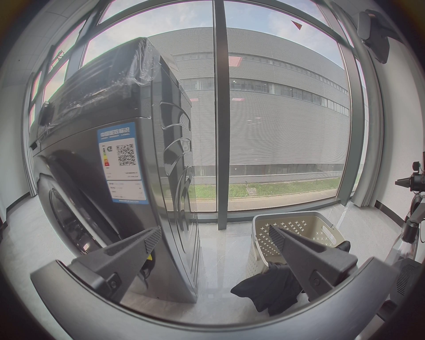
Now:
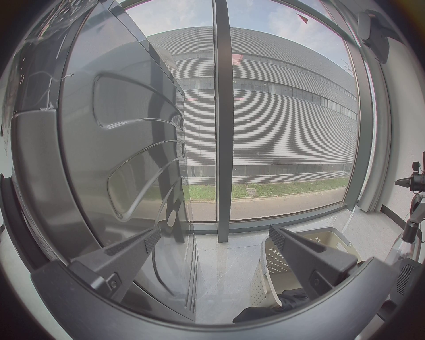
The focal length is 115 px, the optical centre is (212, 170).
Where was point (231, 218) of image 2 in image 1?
[229, 209]
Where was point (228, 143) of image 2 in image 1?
[226, 141]
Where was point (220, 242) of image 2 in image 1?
[219, 229]
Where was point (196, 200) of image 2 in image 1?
[198, 191]
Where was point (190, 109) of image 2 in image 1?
[193, 111]
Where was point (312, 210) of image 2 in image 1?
[305, 203]
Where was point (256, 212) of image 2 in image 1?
[252, 203]
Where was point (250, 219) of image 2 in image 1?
[247, 210]
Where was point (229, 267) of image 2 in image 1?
[227, 250]
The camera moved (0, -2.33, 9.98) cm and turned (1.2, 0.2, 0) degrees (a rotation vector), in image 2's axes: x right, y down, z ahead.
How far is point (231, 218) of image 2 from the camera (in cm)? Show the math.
Match in image 1: (229, 209)
Lens distortion: small
With the camera's turn undone = (229, 209) rotated by (-1.2, -0.2, 0) degrees = (229, 212)
Parallax in y = 212 − 218 = -6 px, too small to triangulate
Estimated depth ≈ 83.3 cm
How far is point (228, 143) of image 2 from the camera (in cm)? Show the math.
Match in image 1: (226, 141)
Lens distortion: small
With the camera's turn undone = (226, 141) rotated by (-1.2, -0.2, 0) degrees = (226, 144)
Parallax in x = 226 − 228 = -2 px, too small to triangulate
Estimated depth ≈ 52.3 cm
